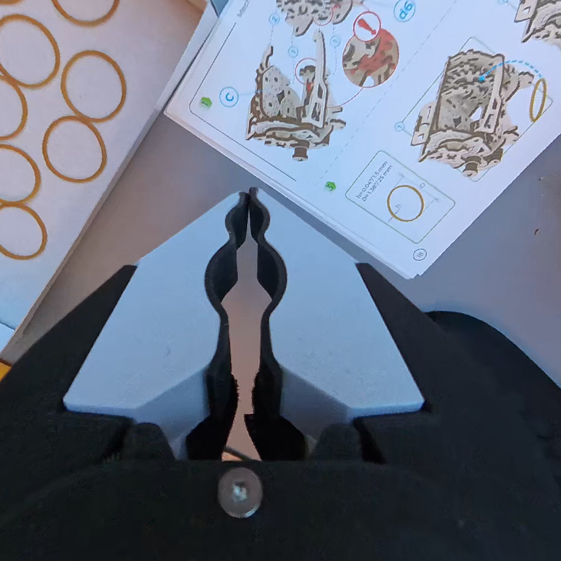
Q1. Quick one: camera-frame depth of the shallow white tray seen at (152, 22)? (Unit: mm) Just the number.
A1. 135

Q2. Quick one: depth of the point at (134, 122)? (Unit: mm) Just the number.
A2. 152

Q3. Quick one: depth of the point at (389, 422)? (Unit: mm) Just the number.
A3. 68

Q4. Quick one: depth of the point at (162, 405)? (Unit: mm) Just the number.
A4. 68

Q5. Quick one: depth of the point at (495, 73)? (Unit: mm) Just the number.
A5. 148

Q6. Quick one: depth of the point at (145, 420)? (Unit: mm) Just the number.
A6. 66

